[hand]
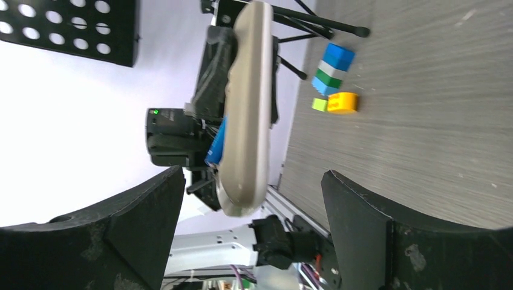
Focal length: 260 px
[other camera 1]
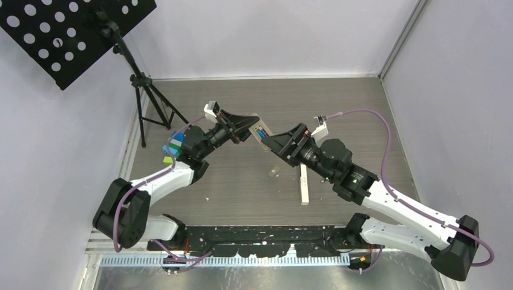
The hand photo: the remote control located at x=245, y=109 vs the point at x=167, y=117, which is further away The point at x=167, y=117.
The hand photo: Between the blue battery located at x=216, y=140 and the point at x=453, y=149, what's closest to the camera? The blue battery located at x=216, y=140.
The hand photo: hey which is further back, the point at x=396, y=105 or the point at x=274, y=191 The point at x=274, y=191.
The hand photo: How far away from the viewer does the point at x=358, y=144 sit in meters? 0.485 metres.
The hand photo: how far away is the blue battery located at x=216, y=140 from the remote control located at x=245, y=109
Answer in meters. 0.033 metres.
